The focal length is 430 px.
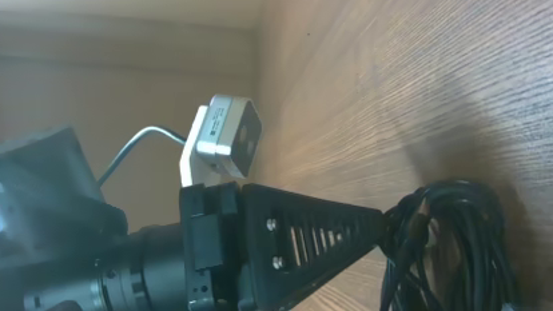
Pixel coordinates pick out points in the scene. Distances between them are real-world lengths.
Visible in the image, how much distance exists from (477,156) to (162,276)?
6.75 inches

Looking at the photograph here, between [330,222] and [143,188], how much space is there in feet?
2.46

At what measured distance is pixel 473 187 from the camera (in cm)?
20.0

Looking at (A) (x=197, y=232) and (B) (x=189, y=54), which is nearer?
(A) (x=197, y=232)

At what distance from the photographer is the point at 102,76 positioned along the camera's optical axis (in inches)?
36.85

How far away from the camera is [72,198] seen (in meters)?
0.23

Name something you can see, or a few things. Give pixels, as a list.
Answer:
- cables (449, 259)

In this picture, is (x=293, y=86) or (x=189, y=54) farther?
(x=189, y=54)

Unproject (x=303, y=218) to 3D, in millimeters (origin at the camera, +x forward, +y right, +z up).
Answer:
(230, 15, -34)

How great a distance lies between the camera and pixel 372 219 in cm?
23.7

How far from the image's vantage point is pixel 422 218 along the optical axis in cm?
21.6

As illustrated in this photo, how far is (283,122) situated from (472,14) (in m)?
0.45

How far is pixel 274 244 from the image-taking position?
0.732 feet

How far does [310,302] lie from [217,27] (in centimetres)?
67.8

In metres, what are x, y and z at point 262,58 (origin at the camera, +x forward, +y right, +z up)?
(0.869, -0.026, 0.193)

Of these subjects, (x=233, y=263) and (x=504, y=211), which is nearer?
(x=504, y=211)

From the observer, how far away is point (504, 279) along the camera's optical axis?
0.18m

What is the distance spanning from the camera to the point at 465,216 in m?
0.19
